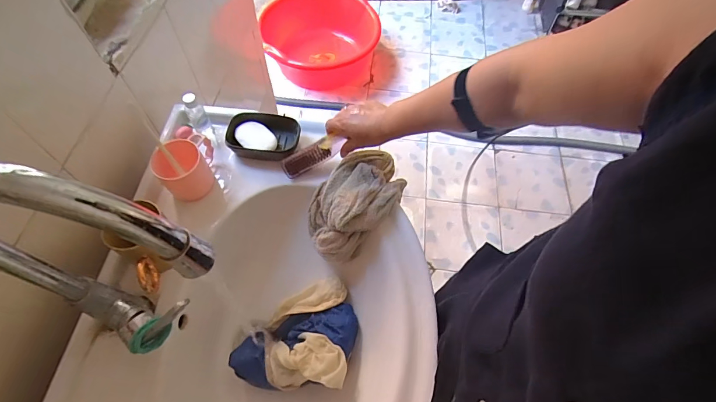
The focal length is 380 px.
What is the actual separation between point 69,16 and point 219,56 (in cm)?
99.0

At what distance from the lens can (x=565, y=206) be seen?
5.172 ft

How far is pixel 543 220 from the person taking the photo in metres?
1.566

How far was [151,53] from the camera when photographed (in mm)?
1368

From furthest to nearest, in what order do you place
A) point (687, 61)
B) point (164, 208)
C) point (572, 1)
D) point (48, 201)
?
1. point (572, 1)
2. point (164, 208)
3. point (48, 201)
4. point (687, 61)

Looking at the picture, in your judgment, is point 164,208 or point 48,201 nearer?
point 48,201

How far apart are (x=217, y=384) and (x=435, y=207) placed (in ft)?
3.740

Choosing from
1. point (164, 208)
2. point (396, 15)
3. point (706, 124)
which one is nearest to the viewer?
point (706, 124)

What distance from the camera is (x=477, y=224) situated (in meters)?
1.557

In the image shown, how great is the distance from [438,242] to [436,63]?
1106mm

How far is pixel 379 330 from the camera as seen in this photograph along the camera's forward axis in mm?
614

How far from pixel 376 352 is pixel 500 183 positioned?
4.052ft

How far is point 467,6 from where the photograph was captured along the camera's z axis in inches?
93.69

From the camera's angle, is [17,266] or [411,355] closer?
[17,266]

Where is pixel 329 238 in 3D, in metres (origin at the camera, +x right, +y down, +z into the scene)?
(-0.048, 0.063, 0.628)

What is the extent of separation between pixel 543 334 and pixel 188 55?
155.5 centimetres

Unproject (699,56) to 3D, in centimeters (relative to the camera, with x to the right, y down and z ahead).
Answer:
(15.8, -6.7, 17.4)

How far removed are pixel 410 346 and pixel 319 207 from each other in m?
0.276

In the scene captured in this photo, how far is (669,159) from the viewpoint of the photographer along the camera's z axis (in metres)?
0.162

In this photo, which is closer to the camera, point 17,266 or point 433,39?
point 17,266

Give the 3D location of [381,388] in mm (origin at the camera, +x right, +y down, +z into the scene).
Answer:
(34, 282, 565)

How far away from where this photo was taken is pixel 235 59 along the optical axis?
152.0 cm

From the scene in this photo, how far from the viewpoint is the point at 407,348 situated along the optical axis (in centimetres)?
58.2
